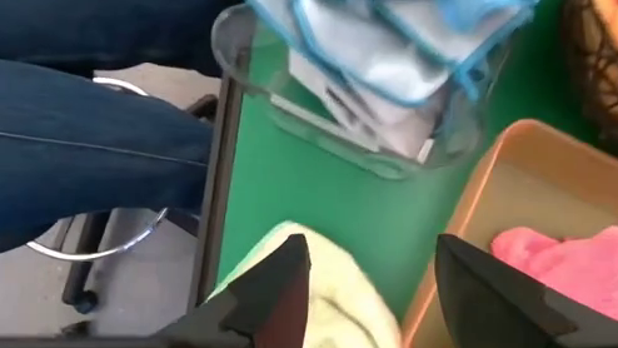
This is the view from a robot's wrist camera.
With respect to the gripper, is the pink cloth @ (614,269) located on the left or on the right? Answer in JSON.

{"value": "right"}

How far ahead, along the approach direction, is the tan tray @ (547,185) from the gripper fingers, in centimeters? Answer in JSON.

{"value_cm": 21.4}

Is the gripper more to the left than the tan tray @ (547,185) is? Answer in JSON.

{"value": true}

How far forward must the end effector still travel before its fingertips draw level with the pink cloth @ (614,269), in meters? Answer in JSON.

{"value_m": 0.099}

